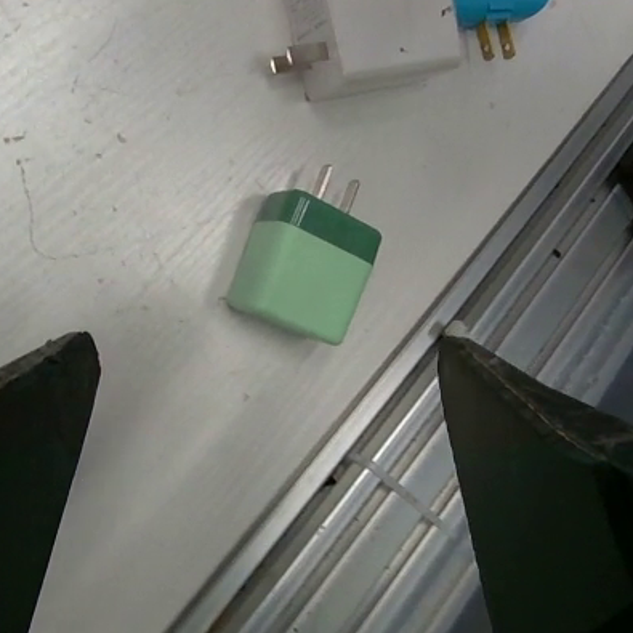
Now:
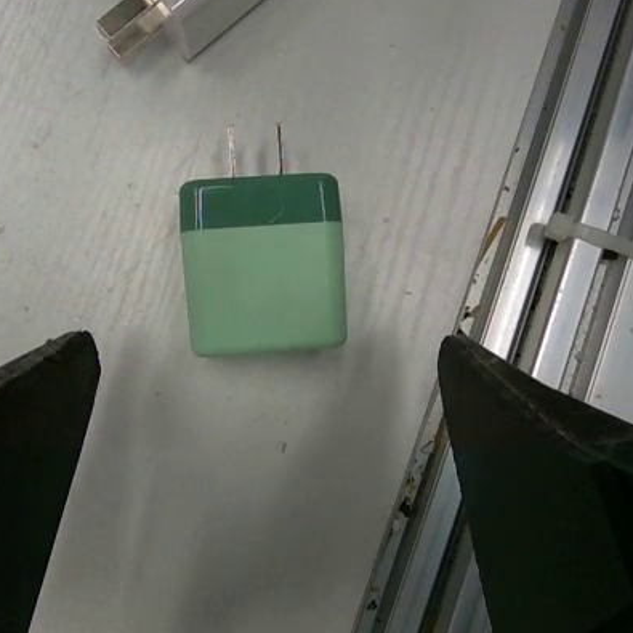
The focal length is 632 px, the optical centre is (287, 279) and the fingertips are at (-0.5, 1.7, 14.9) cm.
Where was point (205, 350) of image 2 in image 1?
[253, 307]
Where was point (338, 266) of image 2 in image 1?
[358, 294]
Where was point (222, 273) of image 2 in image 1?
[293, 261]
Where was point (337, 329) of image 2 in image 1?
[340, 333]
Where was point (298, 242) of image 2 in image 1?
[344, 266]
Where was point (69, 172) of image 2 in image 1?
[194, 126]
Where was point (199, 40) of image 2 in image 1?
[325, 93]
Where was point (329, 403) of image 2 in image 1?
[285, 378]
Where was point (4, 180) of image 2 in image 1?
[143, 103]
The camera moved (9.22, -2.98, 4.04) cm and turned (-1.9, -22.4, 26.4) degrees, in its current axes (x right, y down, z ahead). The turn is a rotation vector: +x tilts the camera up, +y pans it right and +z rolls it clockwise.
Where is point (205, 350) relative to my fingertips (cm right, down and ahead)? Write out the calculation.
In image 1: (253, 307)
Lens distortion: small
Corrected for the turn = (253, 307) rotated by (1.9, 22.4, -26.4) degrees = (512, 242)
Parallax in x = 512 - 205 = 307 px
Pixels from centre = 512 - 287 = 225 px
Depth = (focal length * move right - pixels from centre * move ahead) / parallax = (632 * 9.22 - 225 * 4.04) / 307 = (5827.04 - 909) / 307 = 4918.04 / 307 = 16.0 cm
Right of the camera = (x - centre x) * depth / focal length = (205 - 287) * 16.0 / 632 = -2.1 cm
Down from the camera = (y - centre y) * depth / focal length = (350 - 279) * 16.0 / 632 = 1.8 cm
Offset = (right, down, depth) - fingertips = (-2.1, 1.8, 16.0) - (-0.5, 1.7, 14.9) = (-1.6, 0.1, 1.1) cm
Between the fingers? maybe
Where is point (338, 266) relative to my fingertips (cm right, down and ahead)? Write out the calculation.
In image 1: (358, 294)
Lens distortion: small
Corrected for the turn = (358, 294) rotated by (1.9, 22.4, -26.4) degrees = (619, 175)
Parallax in x = 619 - 338 = 281 px
Pixels from centre = 619 - 287 = 332 px
Depth = (focal length * move right - pixels from centre * move ahead) / parallax = (632 * 9.22 - 332 * 4.04) / 281 = (5827.04 - 1341.28) / 281 = 4485.76 / 281 = 16.0 cm
Right of the camera = (x - centre x) * depth / focal length = (338 - 287) * 16.0 / 632 = 1.3 cm
Down from the camera = (y - centre y) * depth / focal length = (266 - 279) * 16.0 / 632 = -0.3 cm
Offset = (right, down, depth) - fingertips = (1.3, -0.3, 16.0) - (-0.5, 1.7, 14.9) = (1.8, -2.0, 1.1) cm
Between the fingers? no
